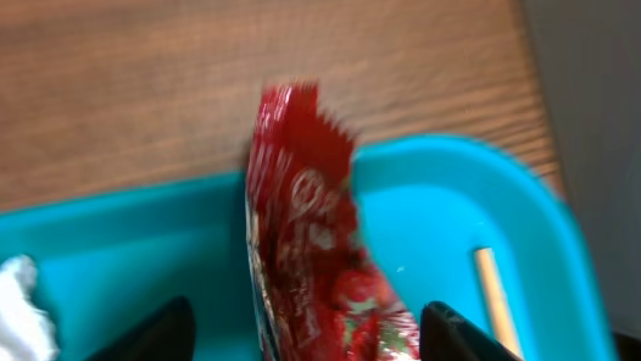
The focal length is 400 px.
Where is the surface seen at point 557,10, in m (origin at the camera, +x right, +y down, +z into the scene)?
(0.082, -0.059, 0.137)

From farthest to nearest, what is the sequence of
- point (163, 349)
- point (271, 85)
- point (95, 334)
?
1. point (271, 85)
2. point (95, 334)
3. point (163, 349)

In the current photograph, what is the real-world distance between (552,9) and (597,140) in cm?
4.9

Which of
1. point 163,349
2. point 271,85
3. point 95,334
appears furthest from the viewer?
point 271,85

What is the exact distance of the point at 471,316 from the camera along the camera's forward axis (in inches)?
5.31

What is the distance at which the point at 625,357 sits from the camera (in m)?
0.13

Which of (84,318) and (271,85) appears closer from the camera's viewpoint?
(84,318)

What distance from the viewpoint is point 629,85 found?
11.8 centimetres

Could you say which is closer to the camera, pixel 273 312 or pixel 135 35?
pixel 273 312

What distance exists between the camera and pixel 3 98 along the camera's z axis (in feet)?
0.41

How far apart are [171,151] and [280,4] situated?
0.07 m

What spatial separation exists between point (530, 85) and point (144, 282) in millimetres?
154

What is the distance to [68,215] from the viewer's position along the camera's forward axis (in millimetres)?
107

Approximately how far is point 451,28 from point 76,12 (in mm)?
136

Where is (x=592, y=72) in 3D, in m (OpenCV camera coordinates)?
(0.088, -0.035, 0.128)

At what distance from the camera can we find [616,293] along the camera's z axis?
5.16 inches

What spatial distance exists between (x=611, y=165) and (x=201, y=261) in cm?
13.3

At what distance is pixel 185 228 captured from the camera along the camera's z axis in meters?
0.12

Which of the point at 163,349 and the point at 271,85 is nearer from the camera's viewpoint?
the point at 163,349

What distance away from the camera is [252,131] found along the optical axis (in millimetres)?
136

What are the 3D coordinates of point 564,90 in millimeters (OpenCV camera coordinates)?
(85, -31, 139)

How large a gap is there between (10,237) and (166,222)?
0.04 meters

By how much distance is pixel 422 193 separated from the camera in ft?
0.45
